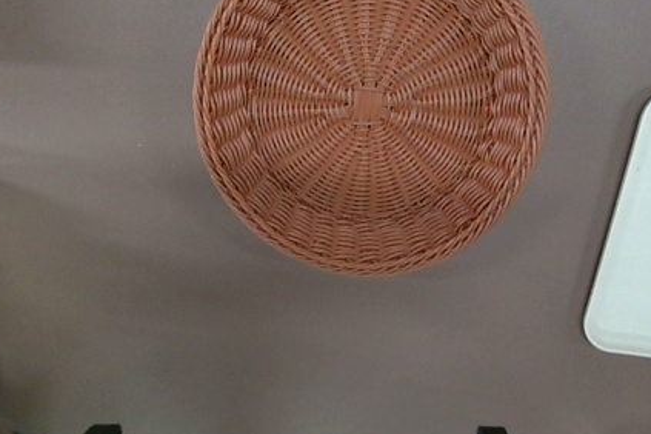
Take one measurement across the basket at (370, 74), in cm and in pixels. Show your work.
True size ≈ 28.8 cm
Edges: (194, 94), (547, 94)
Size in pixels = 547 − 194 = 353 px
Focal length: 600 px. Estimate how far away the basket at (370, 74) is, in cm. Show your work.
Depth = focal length × true size ÷ size in pixels = 600 × 28.8 ÷ 353 = 49.0 cm
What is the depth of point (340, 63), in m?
0.521
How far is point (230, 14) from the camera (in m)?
0.474
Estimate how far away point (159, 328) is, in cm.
62.8
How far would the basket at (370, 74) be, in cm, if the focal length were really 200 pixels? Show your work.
Depth = focal length × true size ÷ size in pixels = 200 × 28.8 ÷ 353 = 16.3 cm
